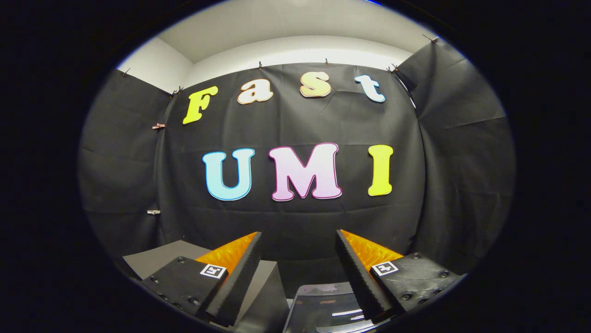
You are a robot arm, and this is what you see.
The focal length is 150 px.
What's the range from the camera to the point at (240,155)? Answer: Close to 75.5 cm.
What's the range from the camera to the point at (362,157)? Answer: Close to 74.9 cm.
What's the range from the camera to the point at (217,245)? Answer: Close to 72.2 cm.
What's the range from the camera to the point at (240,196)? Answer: Close to 74.4 cm.
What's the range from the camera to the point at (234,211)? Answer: Close to 73.8 cm.
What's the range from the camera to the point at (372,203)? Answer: Close to 73.7 cm.
